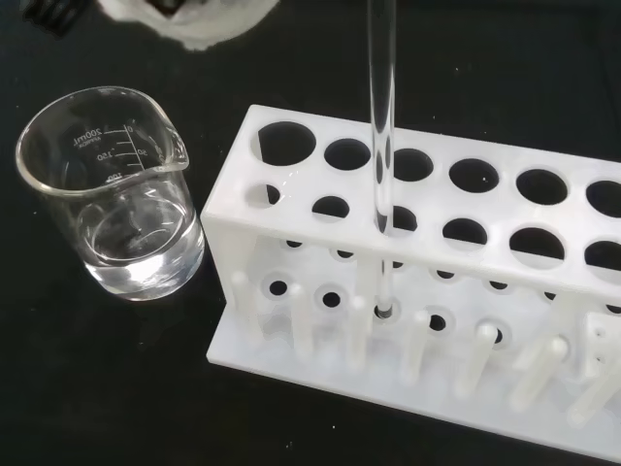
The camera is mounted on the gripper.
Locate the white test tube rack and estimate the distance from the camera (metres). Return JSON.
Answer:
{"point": [427, 291], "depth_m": 0.319}
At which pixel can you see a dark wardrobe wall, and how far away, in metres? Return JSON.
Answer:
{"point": null, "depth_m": null}
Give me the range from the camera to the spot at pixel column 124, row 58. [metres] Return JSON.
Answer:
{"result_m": 0.445}
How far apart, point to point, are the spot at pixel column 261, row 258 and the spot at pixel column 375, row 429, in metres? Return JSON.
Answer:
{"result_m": 0.112}
